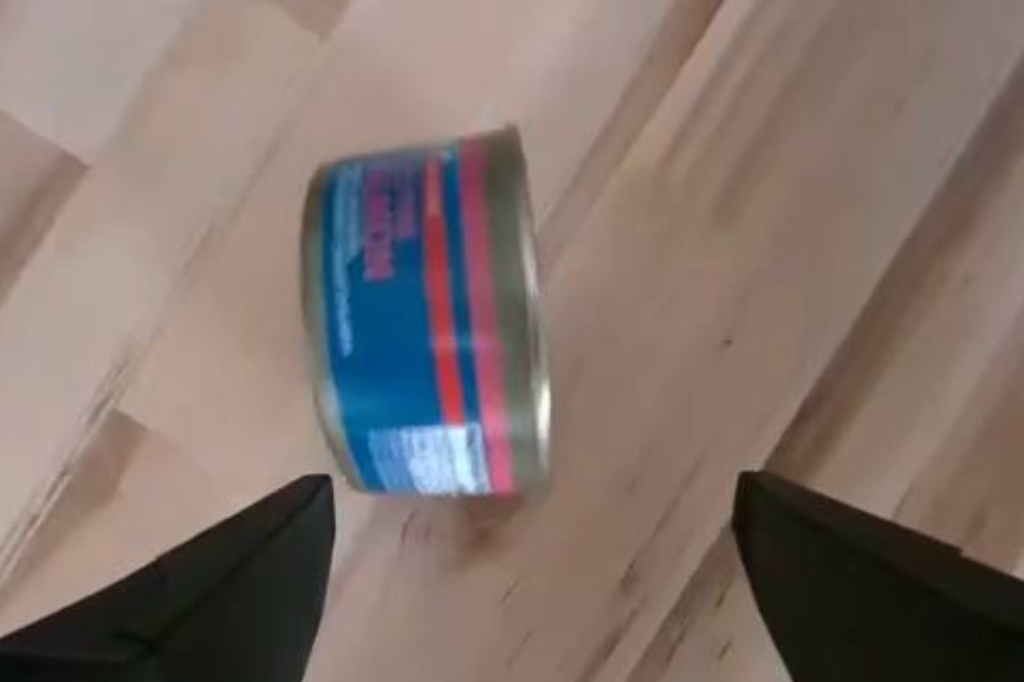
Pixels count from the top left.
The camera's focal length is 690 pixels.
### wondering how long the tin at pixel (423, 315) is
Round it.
7 centimeters.

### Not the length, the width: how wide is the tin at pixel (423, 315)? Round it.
4 centimeters.

